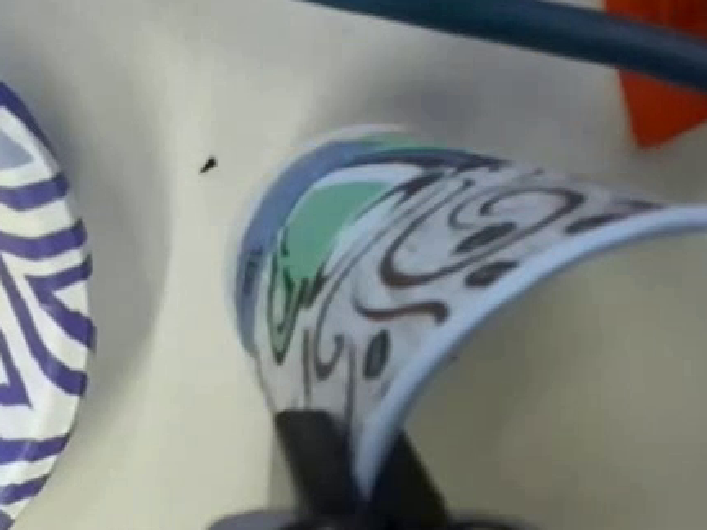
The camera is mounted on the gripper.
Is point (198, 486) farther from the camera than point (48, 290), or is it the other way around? Point (198, 486)
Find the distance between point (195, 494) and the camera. 0.309m
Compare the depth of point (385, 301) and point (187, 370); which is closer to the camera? Point (385, 301)
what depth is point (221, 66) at 0.271m
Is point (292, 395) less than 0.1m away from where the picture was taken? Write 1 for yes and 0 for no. 0
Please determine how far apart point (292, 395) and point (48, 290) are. 0.067m
